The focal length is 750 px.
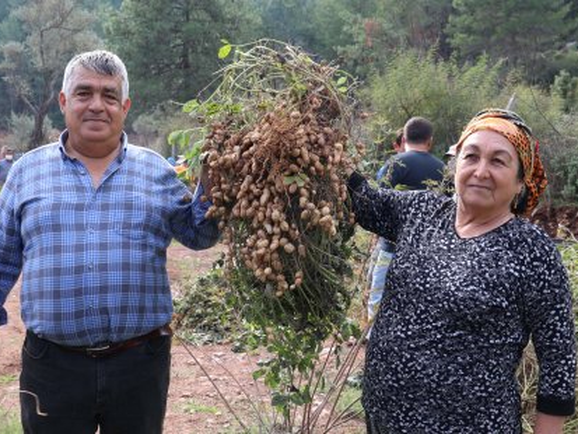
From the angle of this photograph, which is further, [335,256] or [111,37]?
[111,37]

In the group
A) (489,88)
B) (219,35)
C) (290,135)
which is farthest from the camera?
(219,35)

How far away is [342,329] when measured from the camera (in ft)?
8.11

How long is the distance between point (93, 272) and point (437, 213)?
1.10 m

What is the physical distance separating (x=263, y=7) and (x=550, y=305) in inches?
1962

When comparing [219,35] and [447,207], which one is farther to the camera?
[219,35]

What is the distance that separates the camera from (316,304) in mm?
2356

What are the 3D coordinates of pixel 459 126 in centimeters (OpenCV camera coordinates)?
(329, -174, 1435)

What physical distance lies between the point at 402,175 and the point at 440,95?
941cm

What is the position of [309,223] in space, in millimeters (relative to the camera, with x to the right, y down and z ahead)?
(59, 18, 2107)

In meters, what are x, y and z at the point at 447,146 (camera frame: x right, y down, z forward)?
(3.04, -1.36, 14.33)

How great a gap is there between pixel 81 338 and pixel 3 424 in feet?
7.25

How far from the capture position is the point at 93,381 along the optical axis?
8.00 feet

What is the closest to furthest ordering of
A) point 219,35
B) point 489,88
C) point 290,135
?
1. point 290,135
2. point 489,88
3. point 219,35

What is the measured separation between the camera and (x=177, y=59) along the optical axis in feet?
97.2

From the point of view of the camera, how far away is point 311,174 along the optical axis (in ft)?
7.03

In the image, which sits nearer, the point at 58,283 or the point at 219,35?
the point at 58,283

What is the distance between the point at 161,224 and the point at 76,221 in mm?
271

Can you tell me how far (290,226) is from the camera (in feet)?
7.03

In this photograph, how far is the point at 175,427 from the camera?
15.2 feet

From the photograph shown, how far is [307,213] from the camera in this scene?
2.06m

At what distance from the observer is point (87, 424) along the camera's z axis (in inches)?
97.9

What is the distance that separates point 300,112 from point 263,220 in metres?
0.36
